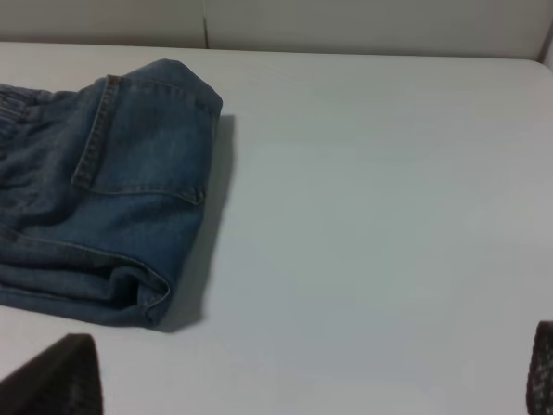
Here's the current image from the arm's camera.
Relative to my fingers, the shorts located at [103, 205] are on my left.
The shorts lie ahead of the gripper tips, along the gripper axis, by 0.331m.
